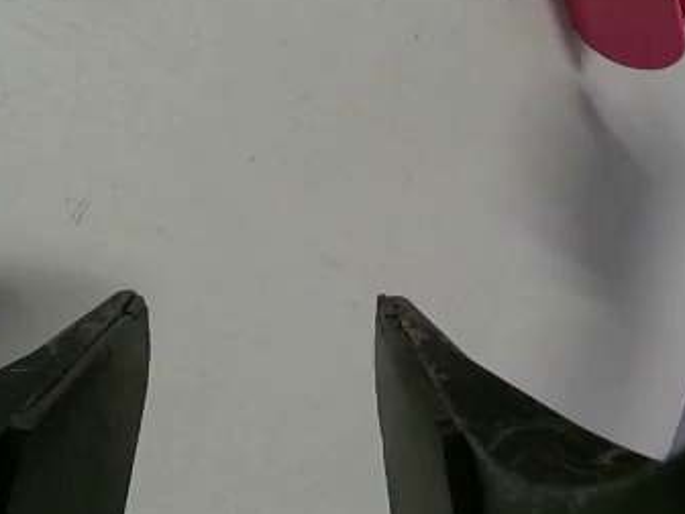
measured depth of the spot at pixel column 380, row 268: 29.7 centimeters.
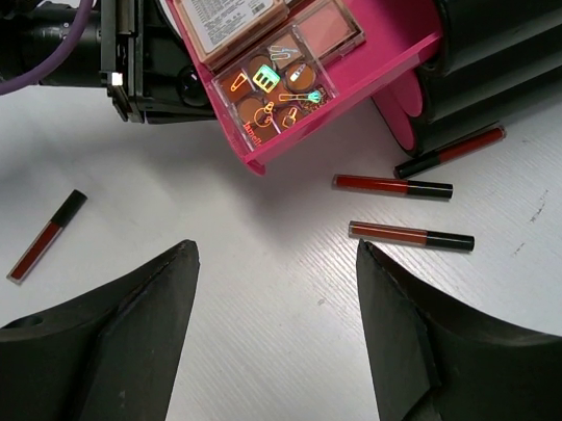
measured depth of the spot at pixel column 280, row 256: 36.6 centimeters.
